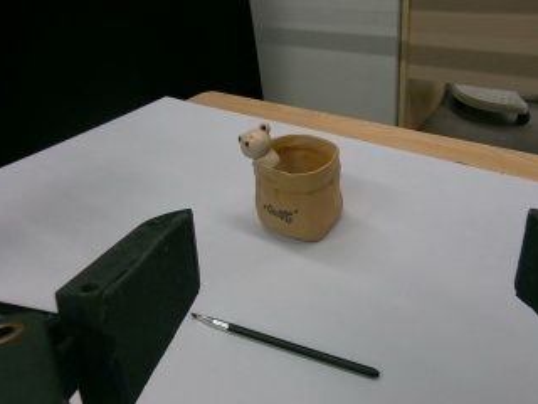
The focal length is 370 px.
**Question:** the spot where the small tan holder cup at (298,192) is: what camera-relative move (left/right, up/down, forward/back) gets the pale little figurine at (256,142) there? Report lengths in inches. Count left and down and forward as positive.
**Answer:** -1.4, 1.6, 0.2

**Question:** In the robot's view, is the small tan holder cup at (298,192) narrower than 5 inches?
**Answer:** yes

